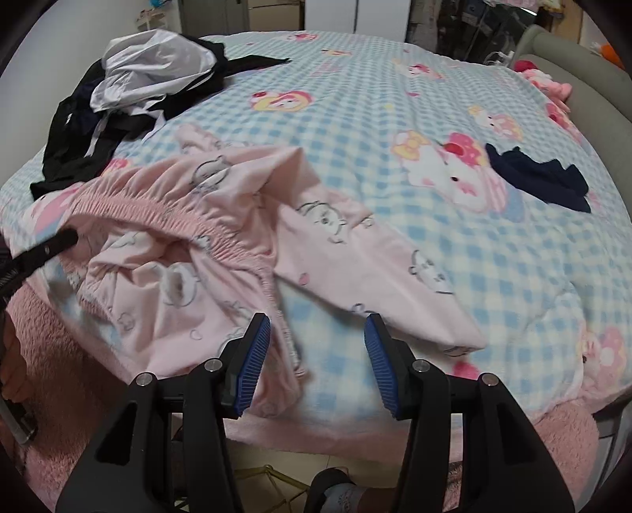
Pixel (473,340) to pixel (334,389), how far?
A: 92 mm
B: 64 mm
A
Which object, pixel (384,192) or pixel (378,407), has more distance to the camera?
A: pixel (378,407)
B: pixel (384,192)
B
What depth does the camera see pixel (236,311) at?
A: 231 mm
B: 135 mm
B
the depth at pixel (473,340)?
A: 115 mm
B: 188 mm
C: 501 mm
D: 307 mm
A
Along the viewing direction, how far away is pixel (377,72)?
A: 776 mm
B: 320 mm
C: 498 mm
C
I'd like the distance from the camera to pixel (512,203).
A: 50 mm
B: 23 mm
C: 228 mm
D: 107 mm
C
